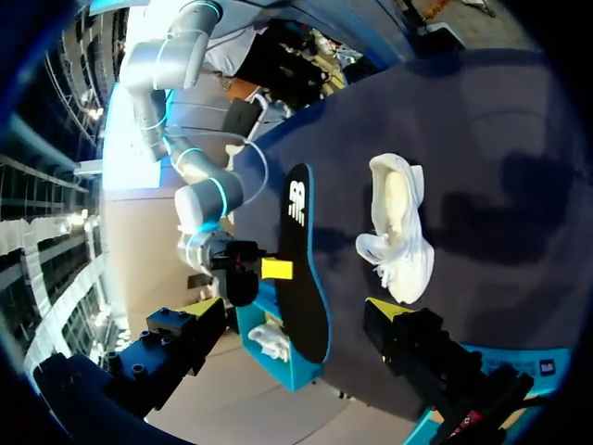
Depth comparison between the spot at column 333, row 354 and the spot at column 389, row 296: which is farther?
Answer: the spot at column 333, row 354
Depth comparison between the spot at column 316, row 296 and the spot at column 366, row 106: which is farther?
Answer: the spot at column 366, row 106
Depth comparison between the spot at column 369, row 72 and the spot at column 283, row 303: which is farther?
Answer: the spot at column 369, row 72
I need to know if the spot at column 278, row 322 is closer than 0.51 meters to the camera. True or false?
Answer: false
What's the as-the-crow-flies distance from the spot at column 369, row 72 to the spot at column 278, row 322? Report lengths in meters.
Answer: ~1.38 meters
